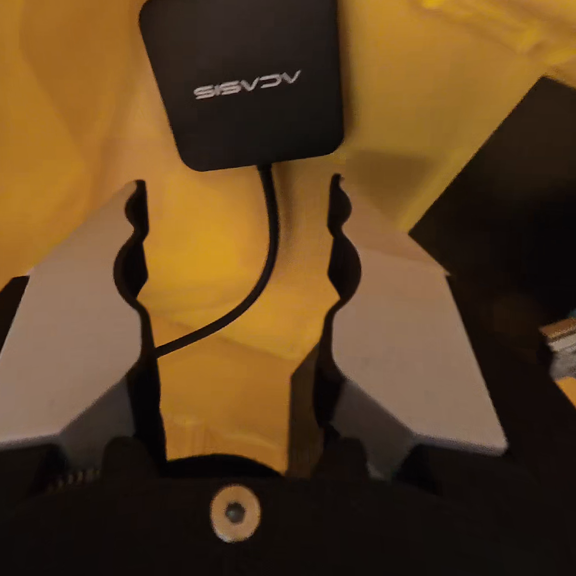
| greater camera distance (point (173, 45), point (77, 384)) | point (173, 45) |
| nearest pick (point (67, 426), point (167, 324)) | point (67, 426) |
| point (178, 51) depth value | 12.3 cm |
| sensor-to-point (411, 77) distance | 14.0 cm |
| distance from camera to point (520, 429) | 7.1 cm |
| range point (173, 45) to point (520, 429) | 13.3 cm |
